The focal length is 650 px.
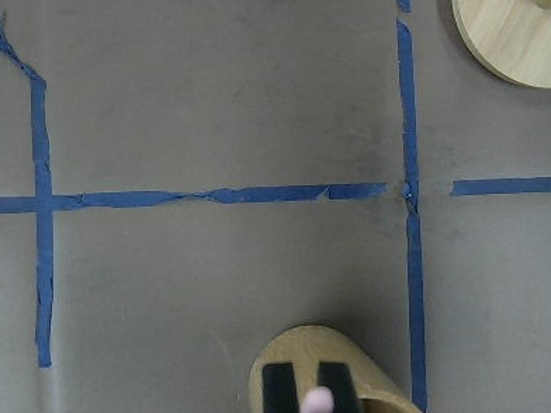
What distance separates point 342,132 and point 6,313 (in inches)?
9.43

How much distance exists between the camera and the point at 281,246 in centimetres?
42.1

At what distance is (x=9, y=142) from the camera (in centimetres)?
39.7

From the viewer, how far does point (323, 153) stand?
0.423 meters

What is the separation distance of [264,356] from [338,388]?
26.5cm

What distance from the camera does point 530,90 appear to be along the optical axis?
0.439 metres

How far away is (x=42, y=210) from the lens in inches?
15.80

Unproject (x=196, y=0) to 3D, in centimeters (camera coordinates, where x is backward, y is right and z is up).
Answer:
(-40.8, -5.1, 13.2)

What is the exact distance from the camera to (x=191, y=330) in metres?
0.416

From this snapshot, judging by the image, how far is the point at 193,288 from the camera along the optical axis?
41.5 centimetres

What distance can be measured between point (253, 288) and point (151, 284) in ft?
0.213

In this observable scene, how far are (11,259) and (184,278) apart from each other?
107mm

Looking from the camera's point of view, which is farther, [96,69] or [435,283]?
[435,283]

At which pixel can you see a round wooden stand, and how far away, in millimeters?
(543,28), 426 millimeters

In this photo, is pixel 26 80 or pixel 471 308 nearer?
pixel 26 80

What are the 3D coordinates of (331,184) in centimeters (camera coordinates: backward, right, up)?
(-42.4, 3.6, 1.4)

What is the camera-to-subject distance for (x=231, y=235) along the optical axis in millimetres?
417
